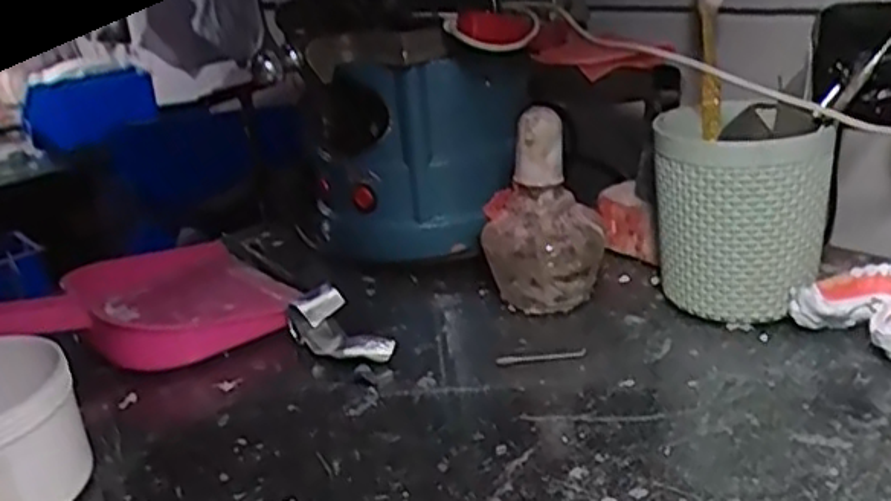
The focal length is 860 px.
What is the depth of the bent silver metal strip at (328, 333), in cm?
50.1
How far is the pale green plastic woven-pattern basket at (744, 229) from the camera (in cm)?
49.0
